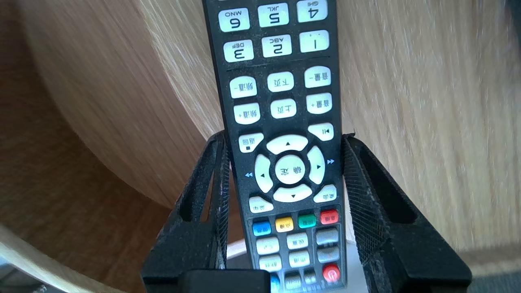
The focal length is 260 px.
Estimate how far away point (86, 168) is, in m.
0.249
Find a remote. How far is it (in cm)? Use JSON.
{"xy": [274, 39], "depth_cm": 10.0}
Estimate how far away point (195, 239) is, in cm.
7.2
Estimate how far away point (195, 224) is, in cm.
7.6
